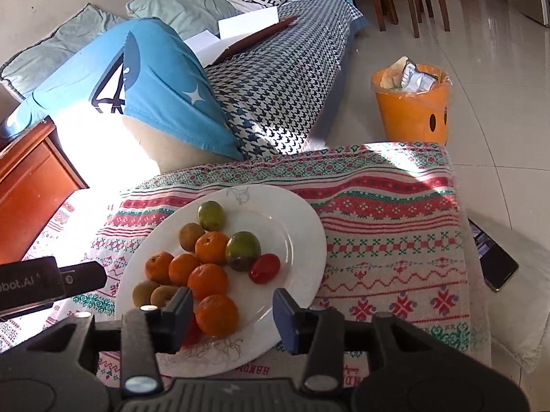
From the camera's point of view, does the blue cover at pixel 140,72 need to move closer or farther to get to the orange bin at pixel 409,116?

Farther

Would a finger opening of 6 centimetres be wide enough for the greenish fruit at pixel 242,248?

Yep

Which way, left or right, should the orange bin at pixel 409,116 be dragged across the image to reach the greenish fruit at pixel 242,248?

Left

